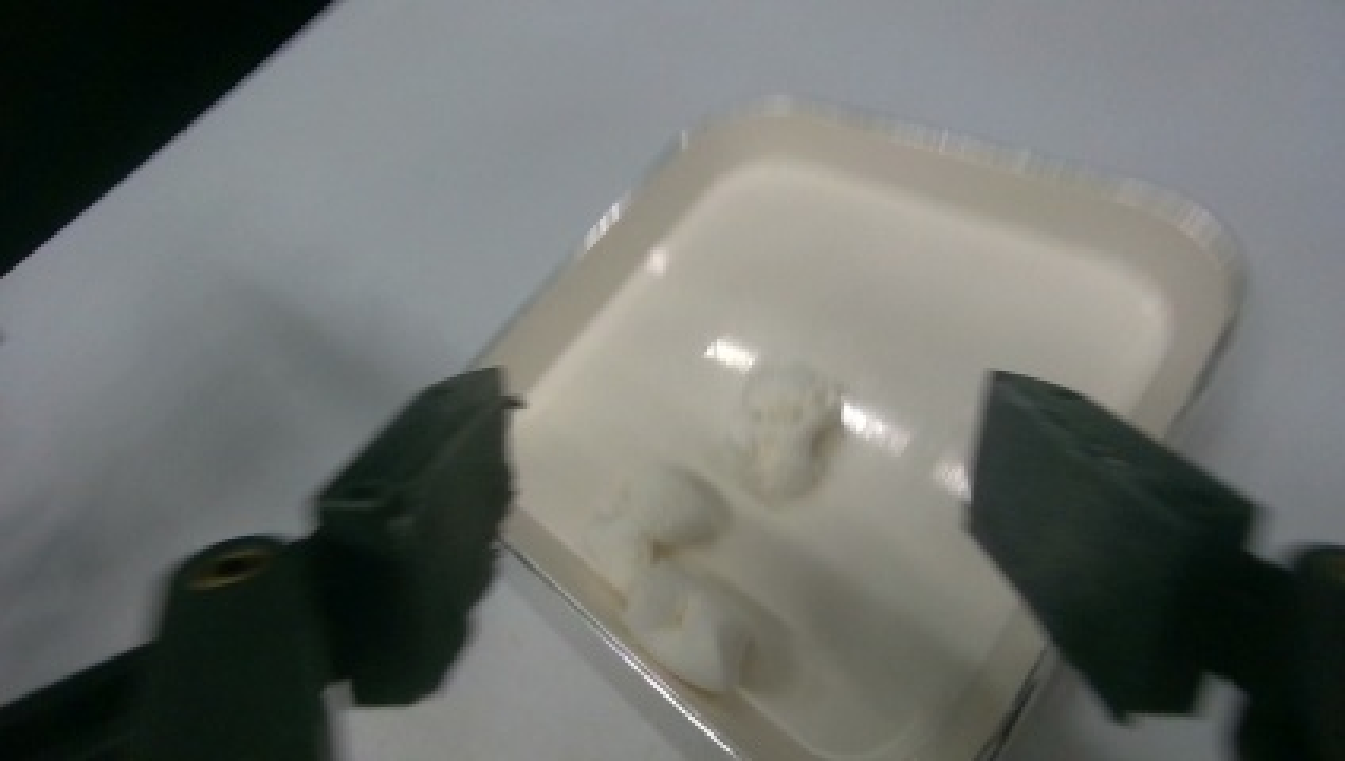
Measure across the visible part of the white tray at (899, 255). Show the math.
Real size ~ 15.5 cm
Edge pixels: (662, 691), (969, 144)
Size in the image = sqrt((969 - 662)**2 + (691 - 144)**2) = 627 px
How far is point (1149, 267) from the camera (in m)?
0.159
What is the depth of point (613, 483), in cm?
18.0
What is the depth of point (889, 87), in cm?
22.8
